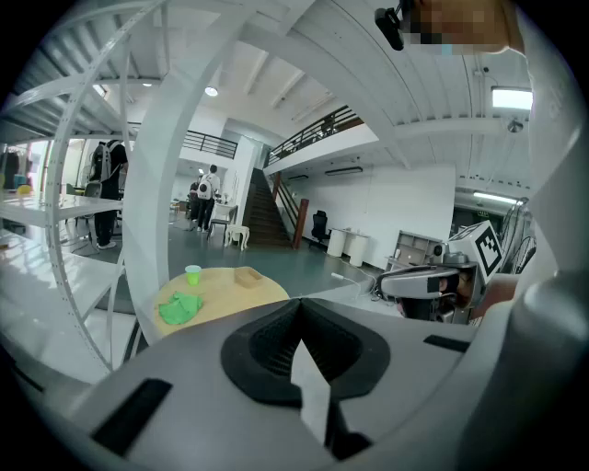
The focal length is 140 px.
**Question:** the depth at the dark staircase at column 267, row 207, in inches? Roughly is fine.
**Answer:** 172 in, roughly.

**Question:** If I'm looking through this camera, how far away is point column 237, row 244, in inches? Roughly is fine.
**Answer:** Its depth is about 111 in.

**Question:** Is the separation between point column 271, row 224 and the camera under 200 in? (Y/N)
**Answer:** Y

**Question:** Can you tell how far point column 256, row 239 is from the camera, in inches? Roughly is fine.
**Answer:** The camera is 128 in from point column 256, row 239.

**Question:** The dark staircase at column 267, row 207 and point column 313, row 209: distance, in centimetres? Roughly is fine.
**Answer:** 165 cm

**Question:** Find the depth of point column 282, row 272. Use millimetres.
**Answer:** 2044 mm, roughly.

